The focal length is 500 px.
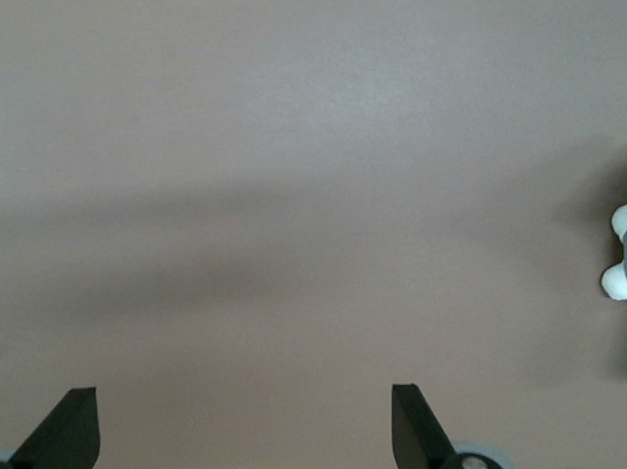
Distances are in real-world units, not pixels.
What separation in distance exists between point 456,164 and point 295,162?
7.26 inches

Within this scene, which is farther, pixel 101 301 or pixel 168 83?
pixel 101 301

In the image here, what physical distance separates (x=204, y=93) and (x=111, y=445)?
1.463ft

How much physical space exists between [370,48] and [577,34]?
22.9cm

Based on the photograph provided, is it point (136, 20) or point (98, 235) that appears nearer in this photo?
point (136, 20)

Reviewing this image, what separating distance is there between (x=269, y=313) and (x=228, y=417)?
0.14 m

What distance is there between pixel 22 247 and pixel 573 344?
2.188ft

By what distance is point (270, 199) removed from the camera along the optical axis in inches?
22.57

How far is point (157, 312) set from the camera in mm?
589

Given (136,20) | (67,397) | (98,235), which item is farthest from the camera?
(98,235)

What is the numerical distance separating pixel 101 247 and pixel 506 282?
478 mm

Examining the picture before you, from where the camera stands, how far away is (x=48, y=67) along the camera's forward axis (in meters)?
0.53

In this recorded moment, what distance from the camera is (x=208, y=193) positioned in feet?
1.86

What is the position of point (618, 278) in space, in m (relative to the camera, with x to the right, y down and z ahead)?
(0.348, 0.050, 0.597)

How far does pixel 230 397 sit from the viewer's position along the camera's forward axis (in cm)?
61.4

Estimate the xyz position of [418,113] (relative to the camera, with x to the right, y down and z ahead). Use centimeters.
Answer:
(11.7, -13.7, 56.6)

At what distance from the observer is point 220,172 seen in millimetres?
564

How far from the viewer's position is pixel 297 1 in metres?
0.54

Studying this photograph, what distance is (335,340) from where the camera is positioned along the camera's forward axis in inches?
23.98

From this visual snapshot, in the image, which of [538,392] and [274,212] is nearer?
[274,212]

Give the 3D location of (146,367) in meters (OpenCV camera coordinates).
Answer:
(-0.203, 0.162, 0.601)

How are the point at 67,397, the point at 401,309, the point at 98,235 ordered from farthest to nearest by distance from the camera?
the point at 401,309 > the point at 98,235 > the point at 67,397

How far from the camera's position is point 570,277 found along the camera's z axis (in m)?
0.61
